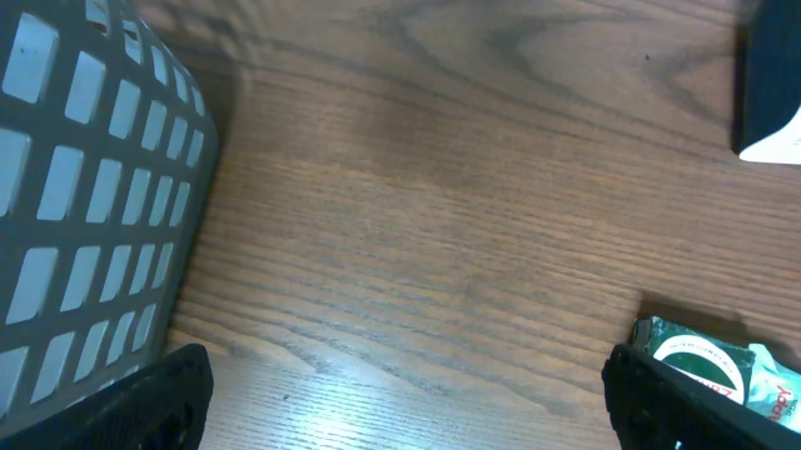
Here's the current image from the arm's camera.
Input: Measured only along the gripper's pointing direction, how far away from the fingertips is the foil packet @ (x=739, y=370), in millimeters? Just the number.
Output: 110
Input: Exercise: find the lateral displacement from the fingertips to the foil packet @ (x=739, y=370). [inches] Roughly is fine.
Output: right: 8
